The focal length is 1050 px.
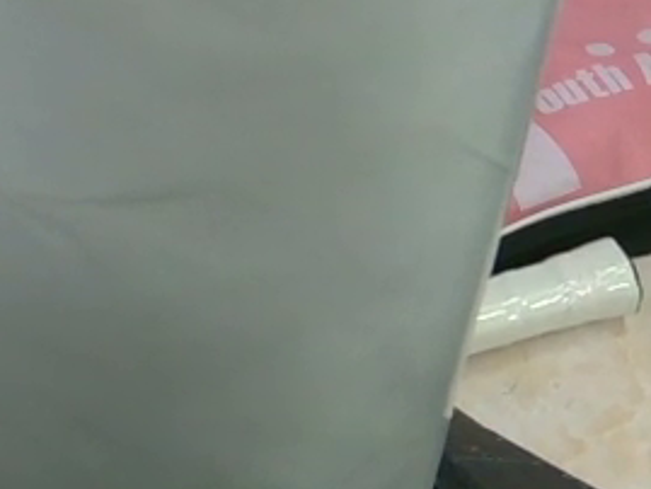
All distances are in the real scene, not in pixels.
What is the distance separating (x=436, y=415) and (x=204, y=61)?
0.039 meters

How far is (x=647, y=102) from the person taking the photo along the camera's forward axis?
0.458 m

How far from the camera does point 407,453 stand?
0.081 m

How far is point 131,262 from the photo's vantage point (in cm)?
6.0

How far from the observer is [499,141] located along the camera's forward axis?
0.224ft

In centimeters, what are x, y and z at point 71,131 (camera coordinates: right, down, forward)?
(-1.4, -0.6, 5.5)

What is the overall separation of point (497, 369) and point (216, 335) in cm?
35.6

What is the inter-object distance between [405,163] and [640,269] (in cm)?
39.8

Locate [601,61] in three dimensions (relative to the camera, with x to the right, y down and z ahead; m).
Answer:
(0.115, -0.078, 0.472)

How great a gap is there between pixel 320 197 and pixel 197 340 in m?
0.012

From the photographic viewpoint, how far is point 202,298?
0.204 ft

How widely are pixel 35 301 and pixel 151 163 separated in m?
0.011

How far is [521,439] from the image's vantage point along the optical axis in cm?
39.2

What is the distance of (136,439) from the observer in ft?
0.220

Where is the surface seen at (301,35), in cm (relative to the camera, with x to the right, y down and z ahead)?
(-0.1, -1.1, 5.5)

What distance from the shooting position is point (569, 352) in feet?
1.369

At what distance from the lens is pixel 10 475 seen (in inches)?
2.67

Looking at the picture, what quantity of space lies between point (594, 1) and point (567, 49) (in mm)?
45
